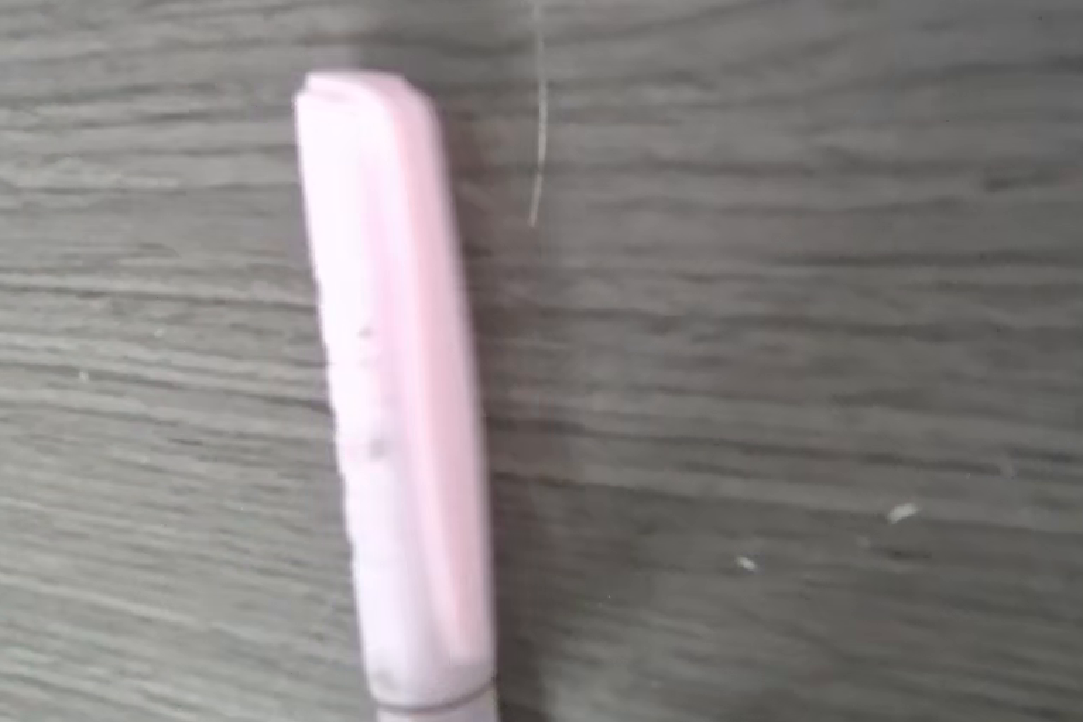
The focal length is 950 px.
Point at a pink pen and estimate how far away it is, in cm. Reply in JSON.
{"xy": [365, 140], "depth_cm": 8.3}
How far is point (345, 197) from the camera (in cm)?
8.4
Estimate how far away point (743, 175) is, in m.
0.09
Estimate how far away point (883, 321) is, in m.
0.08
